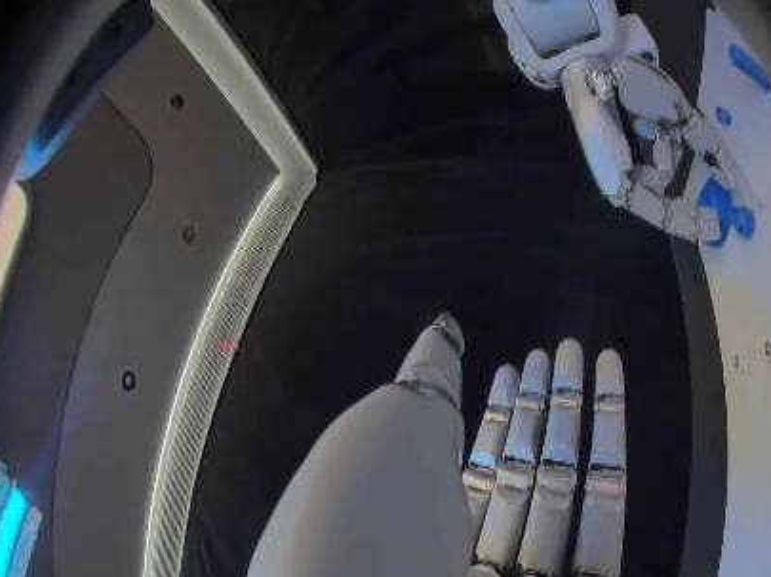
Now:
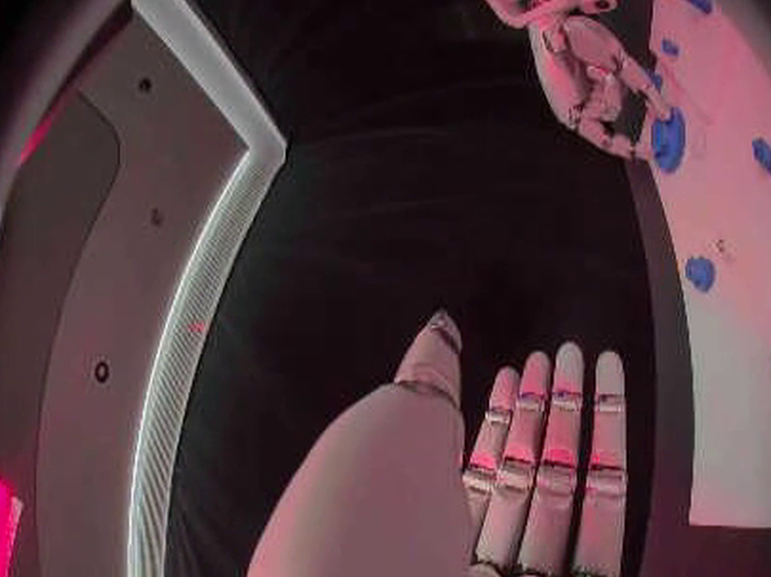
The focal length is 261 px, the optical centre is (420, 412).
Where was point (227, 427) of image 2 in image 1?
[250, 447]
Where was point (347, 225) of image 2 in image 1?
[376, 257]
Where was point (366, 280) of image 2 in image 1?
[395, 315]
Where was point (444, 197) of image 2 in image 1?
[473, 233]
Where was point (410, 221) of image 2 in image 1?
[439, 257]
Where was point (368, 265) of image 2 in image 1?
[397, 299]
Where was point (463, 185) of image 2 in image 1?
[492, 222]
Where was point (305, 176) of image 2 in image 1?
[335, 202]
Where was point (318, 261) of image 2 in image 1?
[347, 291]
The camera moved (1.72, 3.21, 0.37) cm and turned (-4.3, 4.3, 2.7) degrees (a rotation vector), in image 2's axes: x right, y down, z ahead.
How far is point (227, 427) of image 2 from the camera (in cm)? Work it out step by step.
Match in image 1: (250, 447)
Lens distortion: too large to triangulate
Depth: about 82.0 cm
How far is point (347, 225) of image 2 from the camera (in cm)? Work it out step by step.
Match in image 1: (376, 257)
Lens distortion: too large to triangulate
Depth: about 87.4 cm
